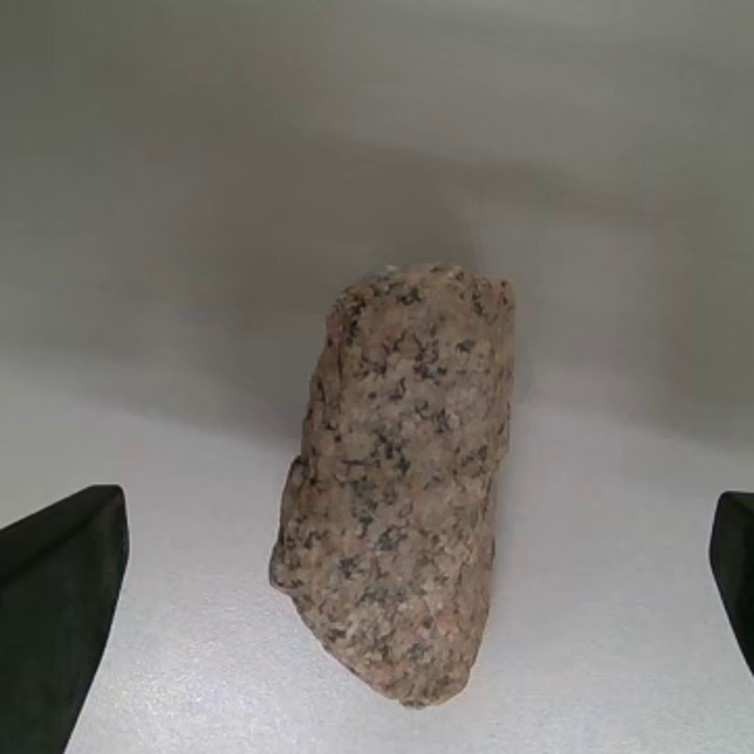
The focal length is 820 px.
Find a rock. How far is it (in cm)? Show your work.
Pixel: (385, 548)
Opposite edges: (361, 678), (441, 265)
Apparent size = sqrt((441 - 361)**2 + (678 - 265)**2) = 421 px
Actual size ~ 5.8 cm
Depth = focal length * actual size / apparent size = 820 * 5.8 / 421 = 11.3 cm
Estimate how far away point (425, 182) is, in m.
0.14
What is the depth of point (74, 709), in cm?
9.3
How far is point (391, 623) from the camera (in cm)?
11.4
